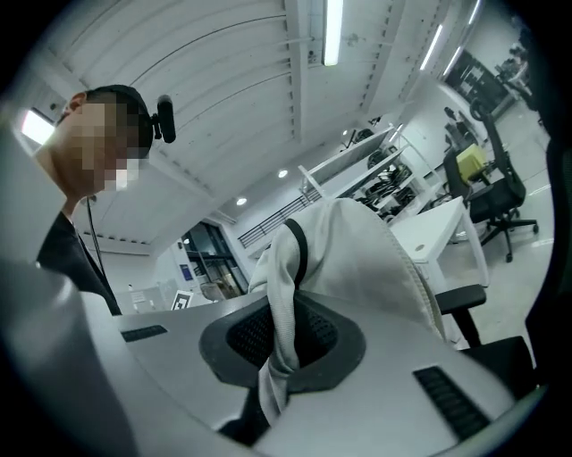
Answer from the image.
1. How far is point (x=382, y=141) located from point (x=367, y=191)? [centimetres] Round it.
130 cm.
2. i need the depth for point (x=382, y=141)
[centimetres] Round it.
205 cm.
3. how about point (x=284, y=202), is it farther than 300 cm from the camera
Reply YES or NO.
YES.
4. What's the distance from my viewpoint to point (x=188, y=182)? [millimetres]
1647 mm.
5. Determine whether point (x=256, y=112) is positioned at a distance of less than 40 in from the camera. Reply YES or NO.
NO.
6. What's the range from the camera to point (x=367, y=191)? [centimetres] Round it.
181 cm.
